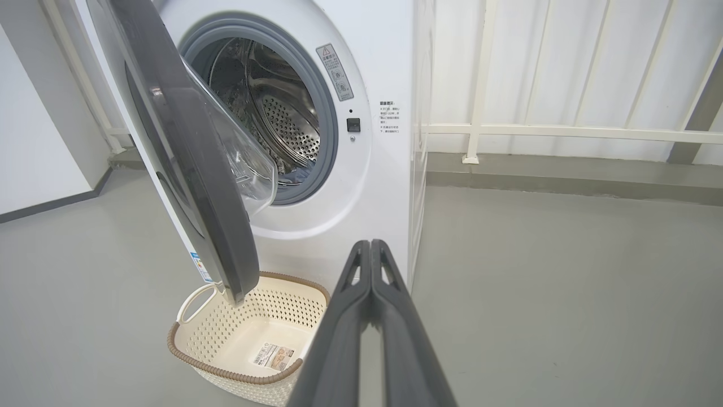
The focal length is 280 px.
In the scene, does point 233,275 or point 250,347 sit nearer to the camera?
point 233,275

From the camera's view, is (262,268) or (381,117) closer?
(381,117)

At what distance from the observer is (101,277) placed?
83.9 cm

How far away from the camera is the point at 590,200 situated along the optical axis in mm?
1021

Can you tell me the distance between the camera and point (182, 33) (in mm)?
433

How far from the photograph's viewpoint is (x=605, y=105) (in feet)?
3.326

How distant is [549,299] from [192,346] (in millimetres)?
778

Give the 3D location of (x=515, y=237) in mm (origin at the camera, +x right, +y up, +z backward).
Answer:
(490, -114, -863)

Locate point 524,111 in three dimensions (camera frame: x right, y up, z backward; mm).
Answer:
(659, 356, -1097)

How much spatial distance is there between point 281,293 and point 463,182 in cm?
86.1

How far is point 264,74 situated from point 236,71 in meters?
0.085

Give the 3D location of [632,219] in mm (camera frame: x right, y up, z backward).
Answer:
(914, -63, -893)

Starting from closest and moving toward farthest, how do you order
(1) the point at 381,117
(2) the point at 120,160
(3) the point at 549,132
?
(1) the point at 381,117
(3) the point at 549,132
(2) the point at 120,160

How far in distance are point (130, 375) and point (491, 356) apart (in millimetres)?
739

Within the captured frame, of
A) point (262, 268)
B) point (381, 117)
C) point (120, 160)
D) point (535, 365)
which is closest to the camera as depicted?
point (381, 117)

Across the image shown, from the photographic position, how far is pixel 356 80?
398 millimetres

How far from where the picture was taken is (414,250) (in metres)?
0.634

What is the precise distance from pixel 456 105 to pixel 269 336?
1055 millimetres

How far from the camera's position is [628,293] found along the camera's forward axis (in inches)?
24.96

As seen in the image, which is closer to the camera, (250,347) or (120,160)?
(250,347)

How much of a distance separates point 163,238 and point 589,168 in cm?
168.6

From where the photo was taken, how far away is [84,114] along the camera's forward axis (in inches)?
56.74

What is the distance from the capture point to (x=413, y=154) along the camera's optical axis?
1.414ft
